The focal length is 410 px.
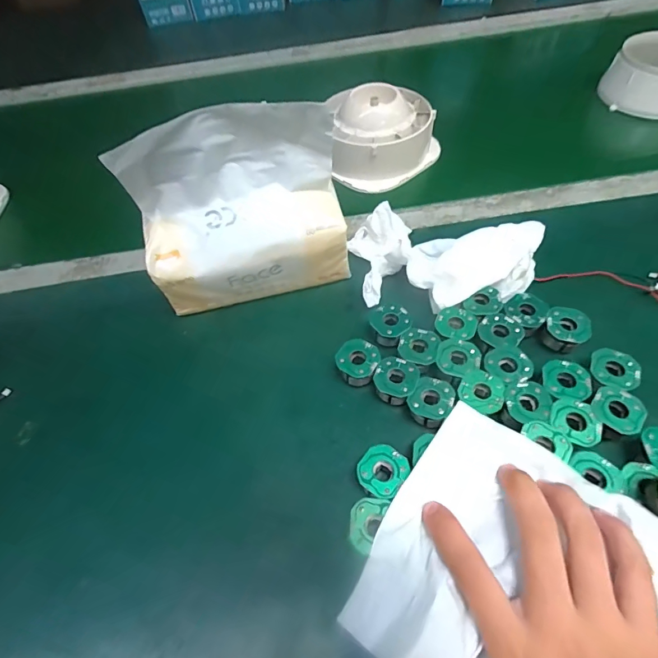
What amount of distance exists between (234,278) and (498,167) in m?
0.593

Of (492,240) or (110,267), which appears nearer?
(492,240)

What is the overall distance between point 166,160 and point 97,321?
18.0 cm

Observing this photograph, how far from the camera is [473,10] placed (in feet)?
2.585

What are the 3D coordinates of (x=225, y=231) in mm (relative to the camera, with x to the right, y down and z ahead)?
(-79, -75, 314)

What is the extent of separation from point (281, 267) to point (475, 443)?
0.658 feet

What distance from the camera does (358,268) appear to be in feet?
1.244

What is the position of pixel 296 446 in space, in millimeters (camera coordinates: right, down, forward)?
(-23, 84, 291)

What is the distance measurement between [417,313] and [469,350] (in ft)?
0.226

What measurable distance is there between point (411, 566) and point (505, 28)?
31.92 inches

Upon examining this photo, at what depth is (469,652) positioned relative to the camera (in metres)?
0.201

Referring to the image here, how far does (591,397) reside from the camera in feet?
0.893

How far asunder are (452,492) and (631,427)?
125 mm

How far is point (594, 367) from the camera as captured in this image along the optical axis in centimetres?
28.6

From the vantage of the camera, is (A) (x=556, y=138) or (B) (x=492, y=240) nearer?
(B) (x=492, y=240)

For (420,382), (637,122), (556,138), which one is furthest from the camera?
(556,138)

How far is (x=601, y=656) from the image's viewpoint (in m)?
0.178

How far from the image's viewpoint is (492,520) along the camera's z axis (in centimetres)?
23.2

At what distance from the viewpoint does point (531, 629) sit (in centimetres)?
19.0

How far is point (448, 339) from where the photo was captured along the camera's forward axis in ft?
1.012

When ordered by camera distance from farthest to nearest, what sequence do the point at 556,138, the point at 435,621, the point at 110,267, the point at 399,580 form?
the point at 556,138 → the point at 110,267 → the point at 399,580 → the point at 435,621

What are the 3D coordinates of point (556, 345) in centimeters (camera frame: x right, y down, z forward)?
(17.6, 1.3, 31.7)

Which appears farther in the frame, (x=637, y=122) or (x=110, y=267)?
(x=637, y=122)
